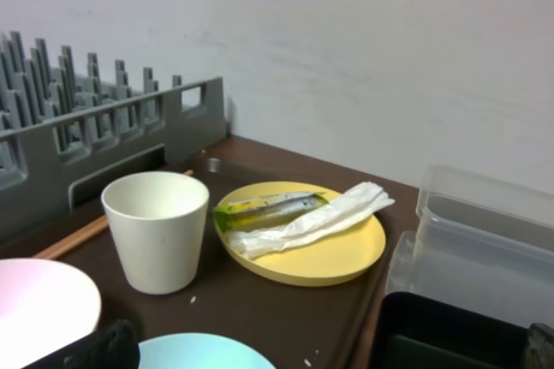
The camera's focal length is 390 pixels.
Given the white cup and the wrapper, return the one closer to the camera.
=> The white cup
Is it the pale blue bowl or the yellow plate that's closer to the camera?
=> The pale blue bowl
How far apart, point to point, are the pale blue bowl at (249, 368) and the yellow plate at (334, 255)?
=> 18.0cm
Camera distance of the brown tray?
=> 33.1cm
